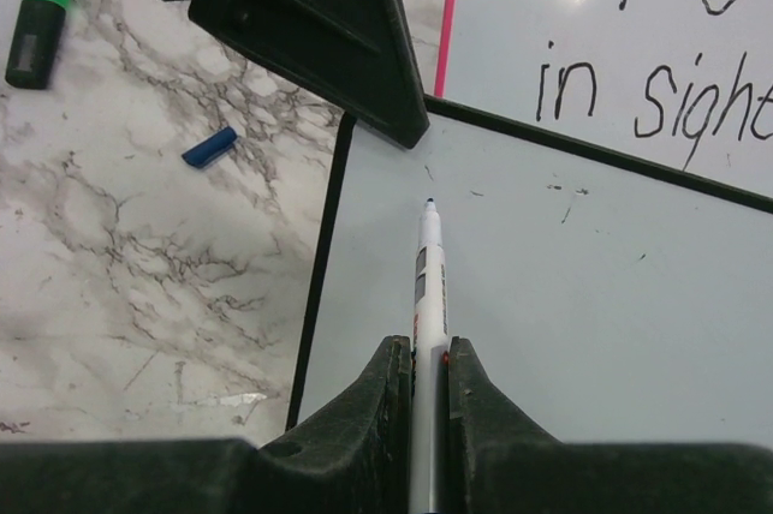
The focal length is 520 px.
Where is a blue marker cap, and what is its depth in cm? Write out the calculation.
Location: (198, 156)
Edges: (188, 164), (235, 132)
Apparent size = √((235 − 188)² + (164 − 132)²) = 57 px
True size ≈ 4.1 cm
Distance = focal length × true size ÷ apparent size = 520 × 4.1 ÷ 57 = 37.4 cm
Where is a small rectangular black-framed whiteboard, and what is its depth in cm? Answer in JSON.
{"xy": [679, 310], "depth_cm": 24.5}
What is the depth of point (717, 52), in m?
0.369
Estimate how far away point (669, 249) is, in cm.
22.9
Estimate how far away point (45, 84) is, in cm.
37.0
